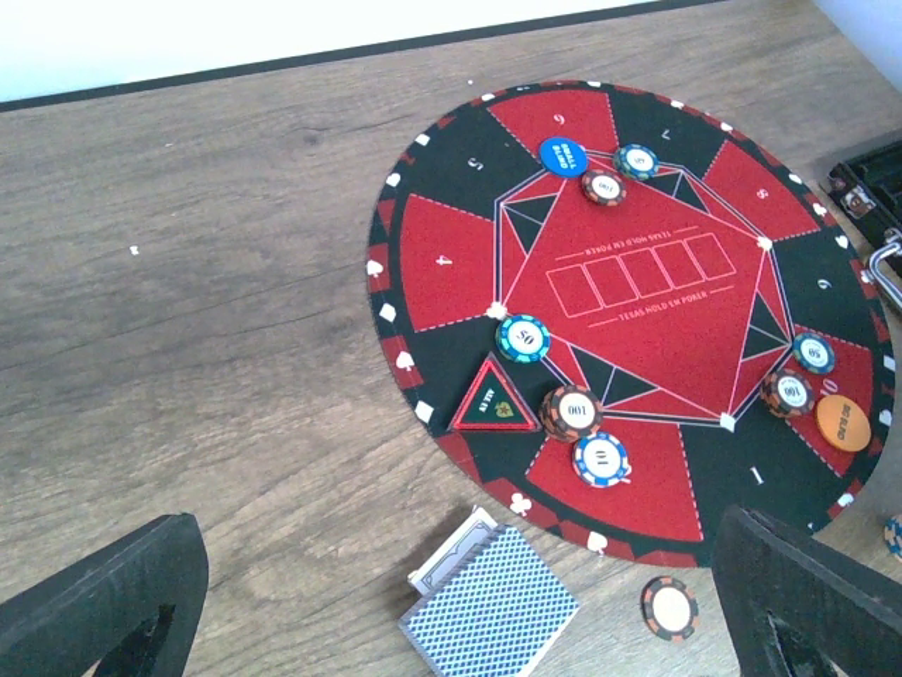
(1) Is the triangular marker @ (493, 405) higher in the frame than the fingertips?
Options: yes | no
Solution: yes
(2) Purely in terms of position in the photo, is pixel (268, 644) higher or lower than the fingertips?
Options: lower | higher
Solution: lower
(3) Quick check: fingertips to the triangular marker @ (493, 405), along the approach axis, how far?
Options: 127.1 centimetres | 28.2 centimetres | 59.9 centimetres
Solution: 28.2 centimetres
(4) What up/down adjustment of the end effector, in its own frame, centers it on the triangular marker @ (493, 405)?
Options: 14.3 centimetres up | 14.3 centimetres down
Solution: 14.3 centimetres down
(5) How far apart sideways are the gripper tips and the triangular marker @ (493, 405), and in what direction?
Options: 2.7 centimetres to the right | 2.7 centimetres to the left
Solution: 2.7 centimetres to the right
